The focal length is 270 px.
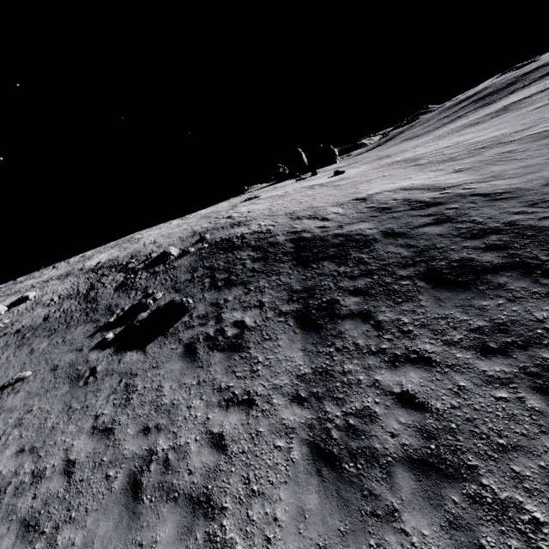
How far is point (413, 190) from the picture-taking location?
15719mm

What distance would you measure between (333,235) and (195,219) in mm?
24936

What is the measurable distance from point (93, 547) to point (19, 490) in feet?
11.1

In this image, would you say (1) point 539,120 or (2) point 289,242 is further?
(1) point 539,120

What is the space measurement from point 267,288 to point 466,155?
58.5 feet

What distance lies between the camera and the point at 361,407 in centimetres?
556

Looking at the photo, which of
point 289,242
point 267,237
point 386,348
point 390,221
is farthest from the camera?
point 267,237

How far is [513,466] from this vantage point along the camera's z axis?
3.88 metres

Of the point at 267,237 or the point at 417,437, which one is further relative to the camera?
the point at 267,237

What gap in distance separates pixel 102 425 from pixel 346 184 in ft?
77.3

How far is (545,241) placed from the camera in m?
7.51

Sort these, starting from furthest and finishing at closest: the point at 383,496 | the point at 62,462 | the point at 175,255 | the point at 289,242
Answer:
the point at 175,255, the point at 289,242, the point at 62,462, the point at 383,496

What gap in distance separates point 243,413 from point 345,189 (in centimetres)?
1962

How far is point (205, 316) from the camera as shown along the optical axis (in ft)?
36.6

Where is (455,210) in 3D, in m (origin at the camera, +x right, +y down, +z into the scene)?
(7.49, -2.64, 11.34)

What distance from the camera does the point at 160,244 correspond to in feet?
76.3

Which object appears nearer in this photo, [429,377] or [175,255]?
[429,377]

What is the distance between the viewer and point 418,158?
26.2 m

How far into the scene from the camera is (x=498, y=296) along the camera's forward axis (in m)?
6.63

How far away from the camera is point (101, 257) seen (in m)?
26.6

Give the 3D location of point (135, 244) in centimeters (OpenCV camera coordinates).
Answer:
(-1400, -308, 2773)

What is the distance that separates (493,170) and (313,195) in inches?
489

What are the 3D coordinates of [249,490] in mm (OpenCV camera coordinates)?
(-462, 3939, 5012)
